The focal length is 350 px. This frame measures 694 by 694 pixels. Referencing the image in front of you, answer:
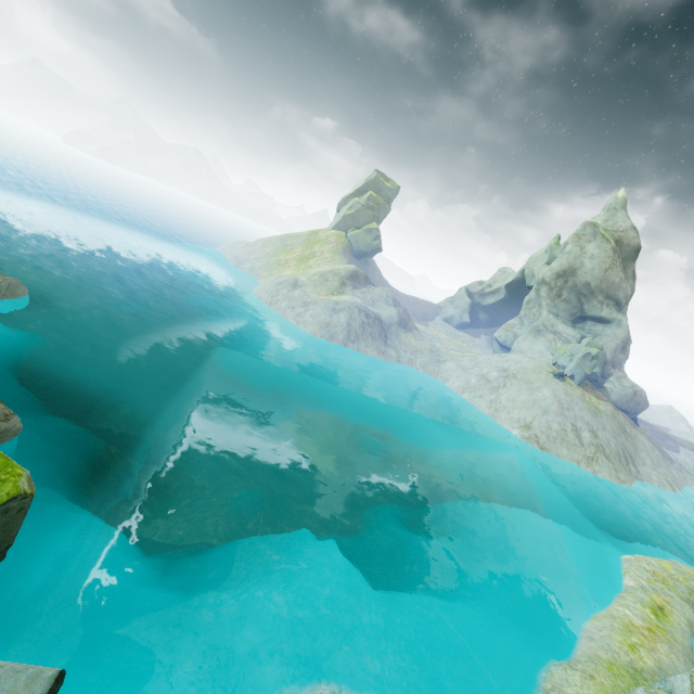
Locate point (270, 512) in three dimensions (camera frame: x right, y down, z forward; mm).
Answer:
(-4344, 9397, 19719)

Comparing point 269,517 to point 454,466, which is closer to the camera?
point 269,517

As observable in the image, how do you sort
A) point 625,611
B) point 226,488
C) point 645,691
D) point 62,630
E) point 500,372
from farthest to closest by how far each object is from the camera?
point 500,372 → point 226,488 → point 625,611 → point 645,691 → point 62,630

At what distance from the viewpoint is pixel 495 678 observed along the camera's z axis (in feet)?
37.2

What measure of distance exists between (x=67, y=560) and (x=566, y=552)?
80.6 feet

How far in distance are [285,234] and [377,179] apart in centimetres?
2083

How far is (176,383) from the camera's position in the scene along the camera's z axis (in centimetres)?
3231

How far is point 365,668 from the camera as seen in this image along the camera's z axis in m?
10.1

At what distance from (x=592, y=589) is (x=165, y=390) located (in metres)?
33.5

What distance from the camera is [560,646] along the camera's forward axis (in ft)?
45.0

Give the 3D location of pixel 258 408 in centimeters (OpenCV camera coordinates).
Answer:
(-776, 538, 3047)

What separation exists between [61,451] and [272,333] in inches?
967

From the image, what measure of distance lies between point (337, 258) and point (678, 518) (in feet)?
172

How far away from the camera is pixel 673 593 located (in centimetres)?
1891

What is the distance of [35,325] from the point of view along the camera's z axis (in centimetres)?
3456

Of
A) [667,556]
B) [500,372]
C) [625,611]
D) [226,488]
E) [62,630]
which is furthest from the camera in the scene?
[500,372]

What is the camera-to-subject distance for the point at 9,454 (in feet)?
41.0

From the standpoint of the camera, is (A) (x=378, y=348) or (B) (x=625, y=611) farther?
(A) (x=378, y=348)

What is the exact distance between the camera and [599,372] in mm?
43344

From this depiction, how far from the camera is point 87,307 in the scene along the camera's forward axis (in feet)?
138

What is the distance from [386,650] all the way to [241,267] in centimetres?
5777

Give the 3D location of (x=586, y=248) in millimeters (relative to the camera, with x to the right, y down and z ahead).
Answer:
(34345, -14096, 49844)
